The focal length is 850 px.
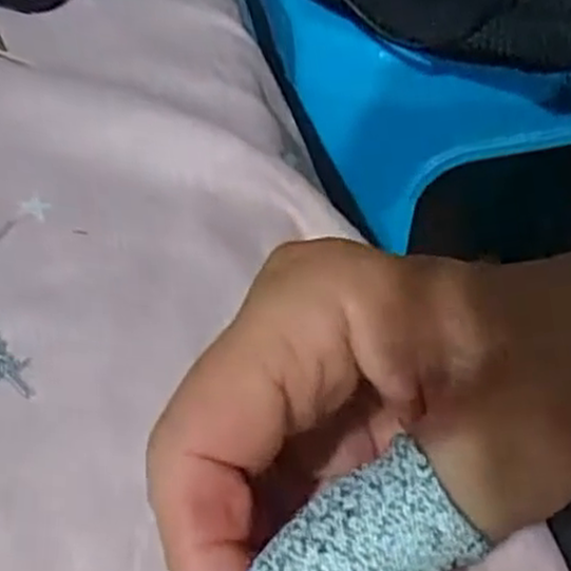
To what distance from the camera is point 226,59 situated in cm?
38.1

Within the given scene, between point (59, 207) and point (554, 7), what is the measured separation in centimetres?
25.6

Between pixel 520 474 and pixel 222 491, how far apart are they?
2.12 inches

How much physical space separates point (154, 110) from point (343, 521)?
240 millimetres

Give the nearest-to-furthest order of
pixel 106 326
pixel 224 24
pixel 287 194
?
pixel 106 326 → pixel 287 194 → pixel 224 24

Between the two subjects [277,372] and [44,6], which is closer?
[277,372]

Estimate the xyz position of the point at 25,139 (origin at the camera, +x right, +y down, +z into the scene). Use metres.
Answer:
(-0.103, -0.057, 0.341)

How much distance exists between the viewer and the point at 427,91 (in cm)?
42.8

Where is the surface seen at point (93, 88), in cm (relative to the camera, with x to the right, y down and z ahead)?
(-8.0, -8.2, 36.0)

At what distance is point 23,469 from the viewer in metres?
0.244

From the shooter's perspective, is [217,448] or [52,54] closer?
[217,448]

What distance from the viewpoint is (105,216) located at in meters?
0.315

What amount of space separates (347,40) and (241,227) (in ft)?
0.518

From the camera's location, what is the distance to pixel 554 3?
41.6 cm

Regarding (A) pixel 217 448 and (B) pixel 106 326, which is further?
(B) pixel 106 326

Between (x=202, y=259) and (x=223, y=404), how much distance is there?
5.91 inches

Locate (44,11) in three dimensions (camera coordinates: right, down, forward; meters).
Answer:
(-0.112, -0.127, 0.406)

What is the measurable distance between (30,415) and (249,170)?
122mm

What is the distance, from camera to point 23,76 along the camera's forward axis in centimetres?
36.6

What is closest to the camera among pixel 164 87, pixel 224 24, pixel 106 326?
pixel 106 326

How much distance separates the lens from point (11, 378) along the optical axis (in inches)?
10.51

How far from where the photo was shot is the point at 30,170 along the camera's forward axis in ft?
1.083

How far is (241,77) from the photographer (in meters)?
0.372
